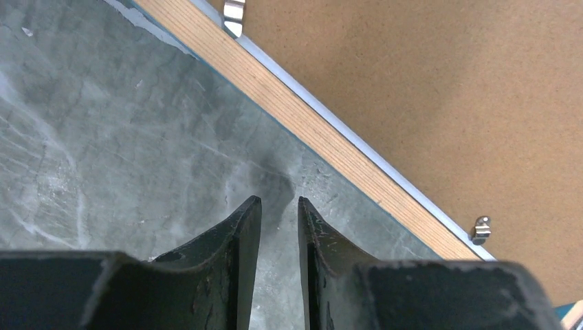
Counting only the direction the gripper points, the small metal clip seen at (480, 230) is ahead of the jaw tips by 10 millimeters.
For the fingers to line up with the small metal clip seen at (480, 230), the hand should shift 131 millimeters to the right.
